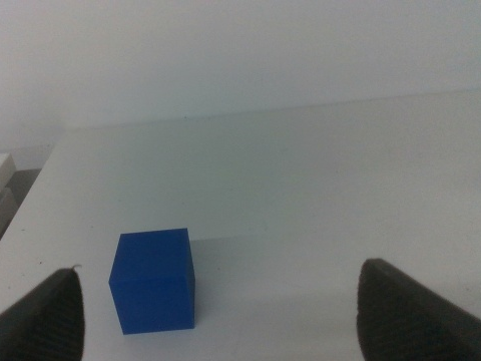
- would 8.1 cm of forward travel leave the gripper short of the blue cube at (152, 269)
Answer in JSON.
- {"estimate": true}
- Horizontal alignment with the blue cube at (152, 269) requires moving which way, left or right? Answer in JSON.
- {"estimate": "left"}
